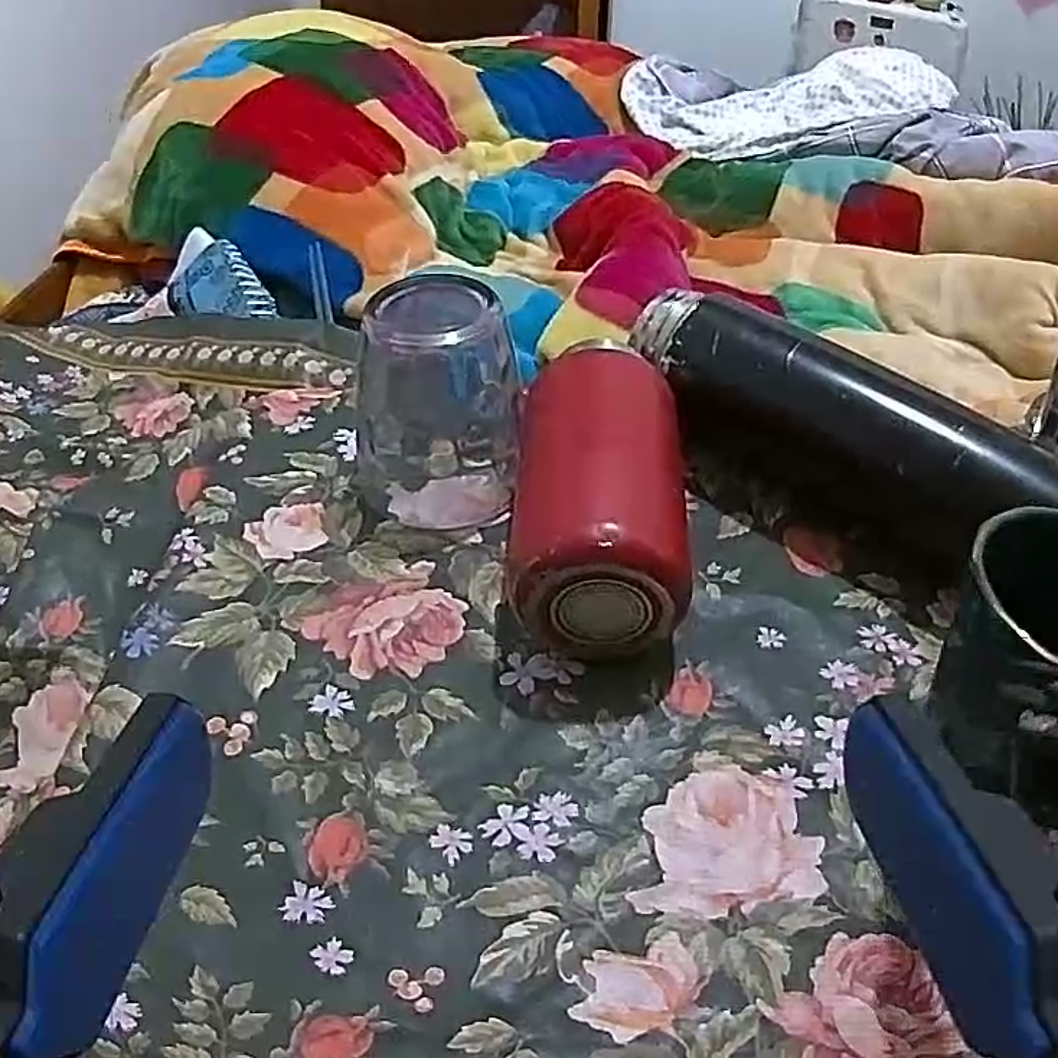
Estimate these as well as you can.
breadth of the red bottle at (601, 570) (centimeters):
5.6
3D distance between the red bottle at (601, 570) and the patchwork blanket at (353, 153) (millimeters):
578
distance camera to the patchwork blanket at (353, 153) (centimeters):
72.8
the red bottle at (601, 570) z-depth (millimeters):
268
